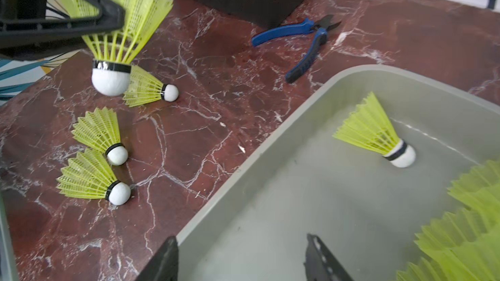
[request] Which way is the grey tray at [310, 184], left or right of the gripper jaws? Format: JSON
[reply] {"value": "right"}
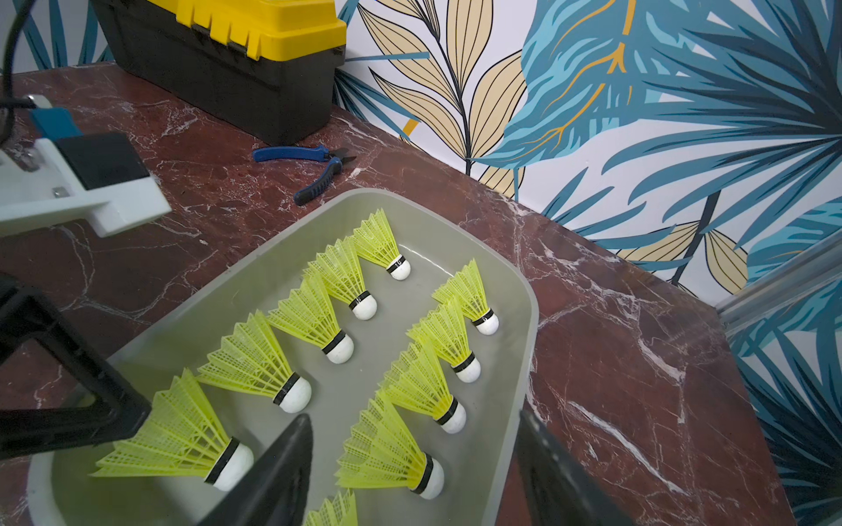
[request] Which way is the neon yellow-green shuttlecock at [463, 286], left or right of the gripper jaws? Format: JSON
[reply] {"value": "right"}
